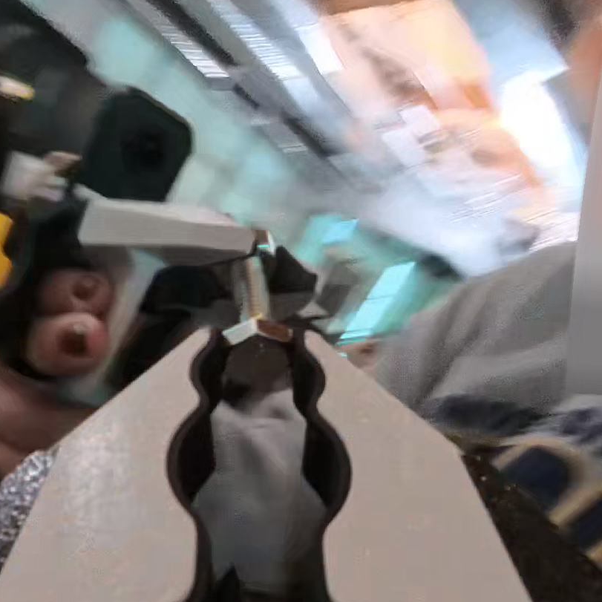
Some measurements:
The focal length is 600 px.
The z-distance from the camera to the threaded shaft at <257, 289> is 0.154 metres.
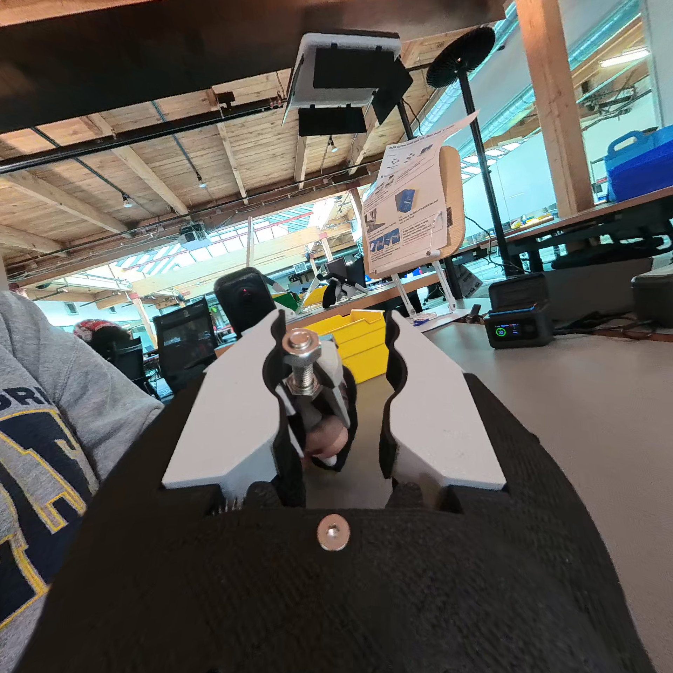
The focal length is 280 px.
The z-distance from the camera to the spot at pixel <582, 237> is 1.545 metres.
